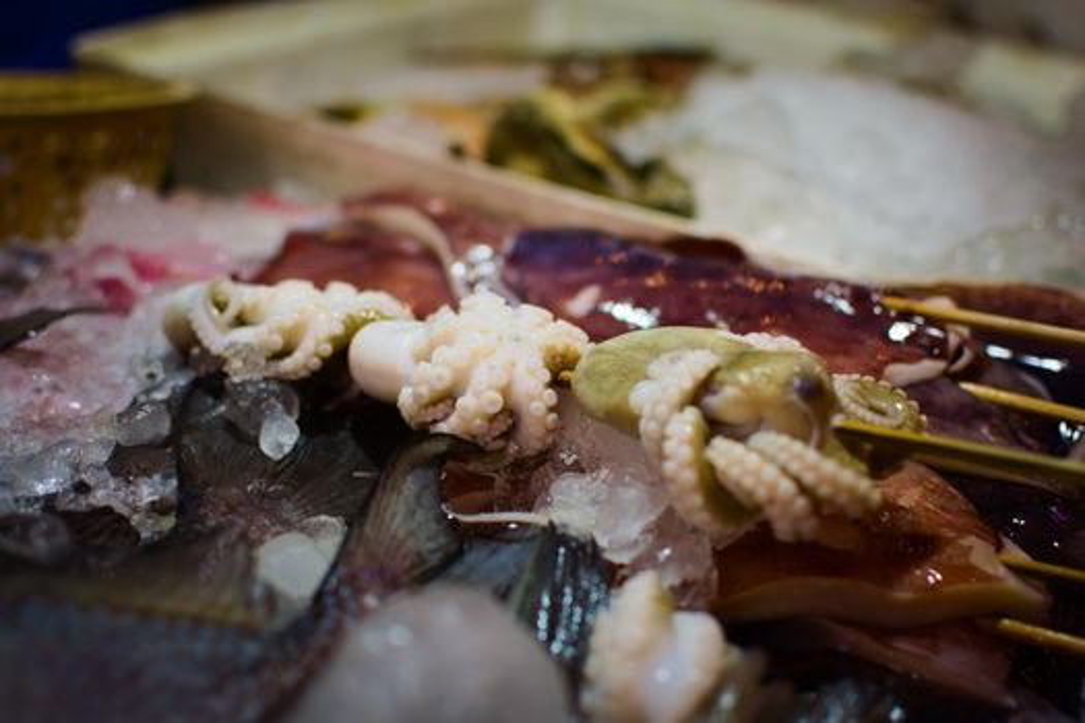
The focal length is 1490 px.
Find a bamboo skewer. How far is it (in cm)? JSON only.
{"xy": [968, 455], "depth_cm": 29.6}
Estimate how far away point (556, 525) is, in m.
0.311
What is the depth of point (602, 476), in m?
0.320
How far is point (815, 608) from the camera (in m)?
0.303
